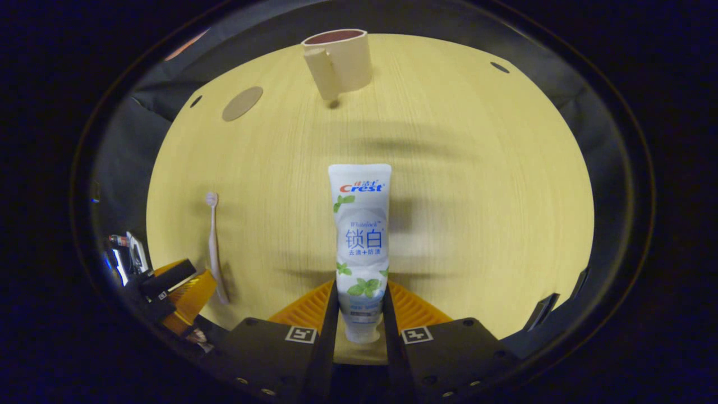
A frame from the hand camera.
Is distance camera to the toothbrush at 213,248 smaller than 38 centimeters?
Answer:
Yes.
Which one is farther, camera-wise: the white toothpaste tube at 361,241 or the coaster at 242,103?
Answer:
coaster
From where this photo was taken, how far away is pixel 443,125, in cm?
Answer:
17.9
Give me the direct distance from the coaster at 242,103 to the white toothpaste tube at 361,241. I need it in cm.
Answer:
35.0
